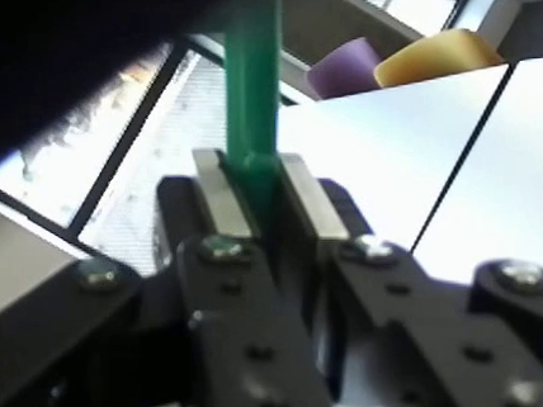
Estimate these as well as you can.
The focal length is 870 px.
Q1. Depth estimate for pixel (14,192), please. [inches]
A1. About 139.8 in from the camera.

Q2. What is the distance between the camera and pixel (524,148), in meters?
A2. Close to 1.668 m.

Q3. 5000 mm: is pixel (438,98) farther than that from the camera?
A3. No.

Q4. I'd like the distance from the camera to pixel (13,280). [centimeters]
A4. Pixel (13,280) sits about 338.7 cm away.

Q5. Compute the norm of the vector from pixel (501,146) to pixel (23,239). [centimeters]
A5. My estimate is 217.3 cm.

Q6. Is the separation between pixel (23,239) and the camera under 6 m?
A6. Yes.

